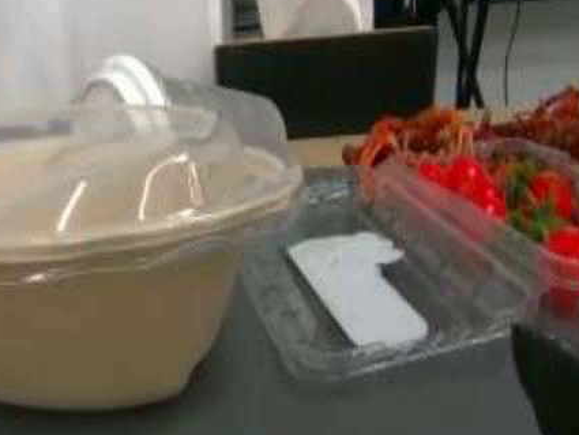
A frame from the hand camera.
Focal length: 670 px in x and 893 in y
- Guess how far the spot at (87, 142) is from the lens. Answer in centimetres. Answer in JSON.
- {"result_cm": 31.8}
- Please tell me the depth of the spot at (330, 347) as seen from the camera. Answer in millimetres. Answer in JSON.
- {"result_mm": 287}
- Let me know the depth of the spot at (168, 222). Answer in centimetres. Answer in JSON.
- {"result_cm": 20.2}
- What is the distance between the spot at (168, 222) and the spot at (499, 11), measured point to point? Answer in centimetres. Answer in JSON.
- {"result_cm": 268.9}
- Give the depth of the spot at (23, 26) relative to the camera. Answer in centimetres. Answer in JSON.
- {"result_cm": 78.2}
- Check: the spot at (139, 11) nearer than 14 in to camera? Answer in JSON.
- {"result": false}
